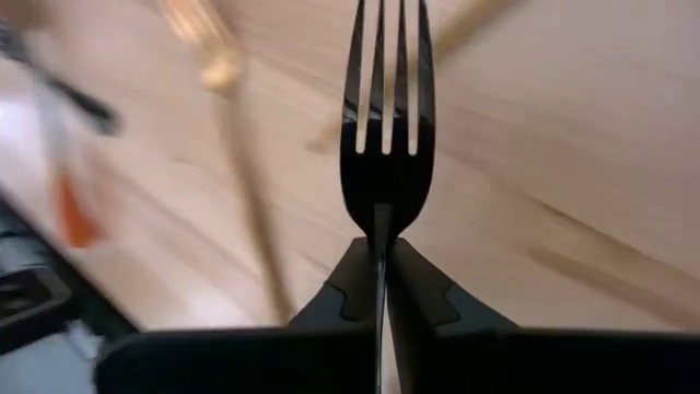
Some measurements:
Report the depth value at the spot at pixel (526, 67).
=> 113 mm
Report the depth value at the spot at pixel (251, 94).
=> 164 mm
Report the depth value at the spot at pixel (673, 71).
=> 97 mm
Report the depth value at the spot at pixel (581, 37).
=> 105 mm
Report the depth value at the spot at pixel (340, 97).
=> 144 mm
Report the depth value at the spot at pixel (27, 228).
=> 283 mm
